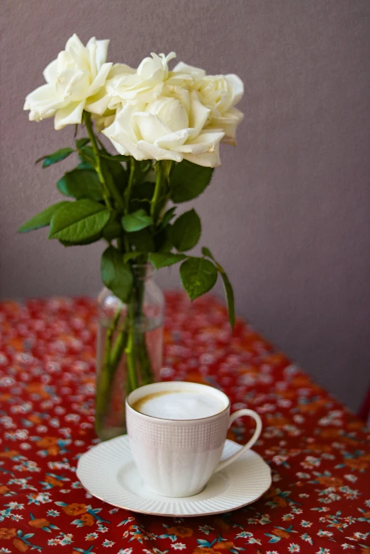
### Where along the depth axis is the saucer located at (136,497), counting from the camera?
82.5 centimeters from the camera.

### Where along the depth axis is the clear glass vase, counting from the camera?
93.4 centimeters from the camera.

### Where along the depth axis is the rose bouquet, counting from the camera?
90.5 centimeters from the camera.

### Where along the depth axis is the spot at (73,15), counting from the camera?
99.9 centimeters from the camera.

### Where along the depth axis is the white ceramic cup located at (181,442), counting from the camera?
80.3 centimeters from the camera.

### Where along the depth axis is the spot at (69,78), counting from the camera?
82.3 centimeters from the camera.

